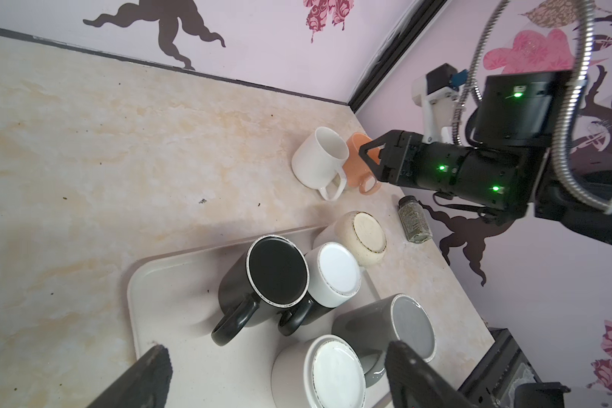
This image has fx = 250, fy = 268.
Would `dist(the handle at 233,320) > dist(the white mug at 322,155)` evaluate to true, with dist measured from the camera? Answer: no
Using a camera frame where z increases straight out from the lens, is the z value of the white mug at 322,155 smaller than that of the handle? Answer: no
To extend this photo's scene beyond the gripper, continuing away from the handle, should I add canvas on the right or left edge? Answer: right
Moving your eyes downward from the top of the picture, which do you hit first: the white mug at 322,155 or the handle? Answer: the white mug
